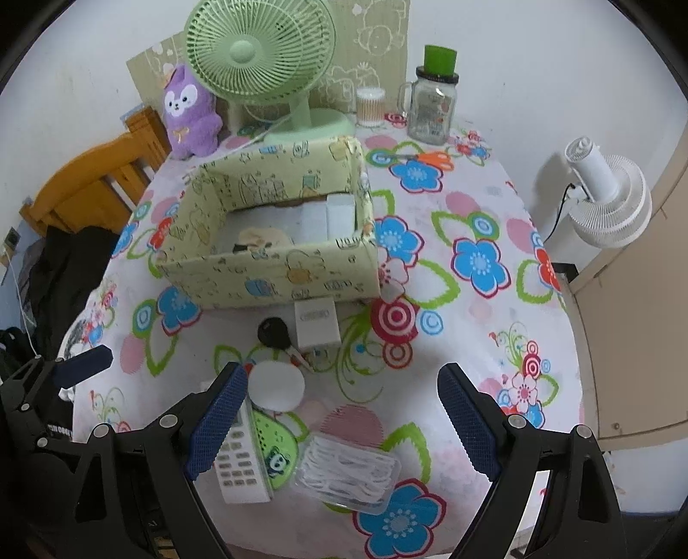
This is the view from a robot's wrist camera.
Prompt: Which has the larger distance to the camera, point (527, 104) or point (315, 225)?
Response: Point (527, 104) is the farther one.

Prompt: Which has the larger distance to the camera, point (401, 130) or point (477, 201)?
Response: Point (401, 130) is the farther one.

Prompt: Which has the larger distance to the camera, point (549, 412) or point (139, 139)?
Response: Point (139, 139) is the farther one.

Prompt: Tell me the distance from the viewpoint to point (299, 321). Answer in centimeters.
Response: 24.5 centimeters.

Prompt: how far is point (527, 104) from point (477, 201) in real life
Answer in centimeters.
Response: Around 40.0 centimeters.

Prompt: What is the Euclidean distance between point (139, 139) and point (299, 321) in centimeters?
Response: Around 62.0 centimeters.

